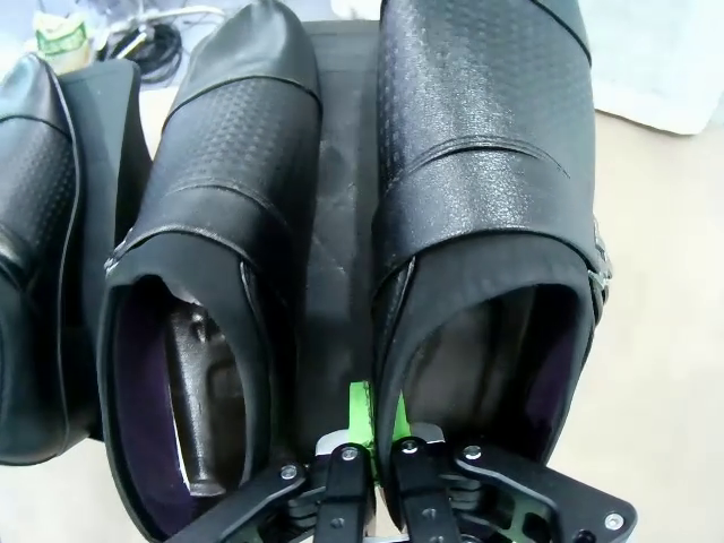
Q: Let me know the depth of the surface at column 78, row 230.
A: about 193 mm
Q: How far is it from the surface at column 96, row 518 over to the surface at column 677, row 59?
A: about 689 mm
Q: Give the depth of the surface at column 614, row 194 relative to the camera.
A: about 290 mm
